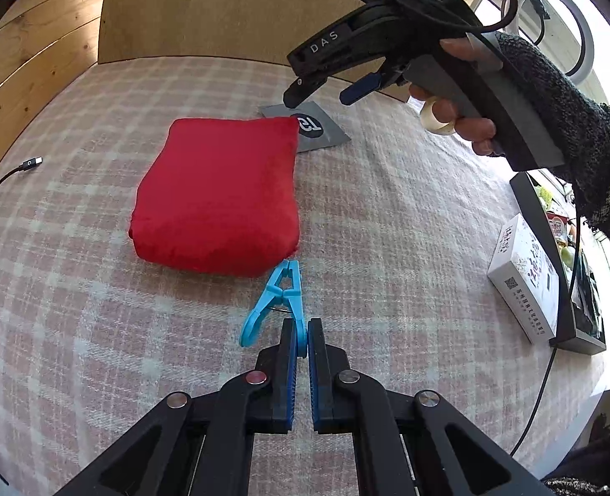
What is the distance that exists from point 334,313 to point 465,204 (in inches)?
8.94

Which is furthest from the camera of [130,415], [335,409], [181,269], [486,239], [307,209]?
[486,239]

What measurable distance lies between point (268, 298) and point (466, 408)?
17.9cm

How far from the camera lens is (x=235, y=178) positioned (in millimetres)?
135

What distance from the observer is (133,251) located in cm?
13.9

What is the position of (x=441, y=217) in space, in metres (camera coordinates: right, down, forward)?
(0.140, -0.033, 0.235)

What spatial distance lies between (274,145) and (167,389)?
0.510 ft

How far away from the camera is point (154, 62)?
260 mm

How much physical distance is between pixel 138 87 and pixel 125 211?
0.667ft

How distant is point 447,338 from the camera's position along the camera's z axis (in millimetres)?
170

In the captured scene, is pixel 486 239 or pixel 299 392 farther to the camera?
pixel 486 239

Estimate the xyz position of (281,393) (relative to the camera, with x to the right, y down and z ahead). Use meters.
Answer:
(-0.007, 0.044, 0.070)

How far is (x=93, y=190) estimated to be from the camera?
0.148 metres

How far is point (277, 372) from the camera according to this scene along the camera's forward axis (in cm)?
7.9

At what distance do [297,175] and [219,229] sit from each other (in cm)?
10.1

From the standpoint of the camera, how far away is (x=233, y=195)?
13.1cm

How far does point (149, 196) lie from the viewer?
0.127 metres

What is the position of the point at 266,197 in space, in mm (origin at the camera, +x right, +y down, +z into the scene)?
(-21, -27, 136)

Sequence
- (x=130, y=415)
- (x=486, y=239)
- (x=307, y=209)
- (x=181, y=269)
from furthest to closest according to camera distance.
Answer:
(x=486, y=239)
(x=307, y=209)
(x=181, y=269)
(x=130, y=415)

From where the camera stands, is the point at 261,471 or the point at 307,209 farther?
the point at 307,209

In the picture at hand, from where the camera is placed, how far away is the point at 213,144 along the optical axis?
0.145 metres

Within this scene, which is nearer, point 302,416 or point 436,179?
point 302,416

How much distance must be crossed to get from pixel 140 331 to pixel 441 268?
0.754 feet
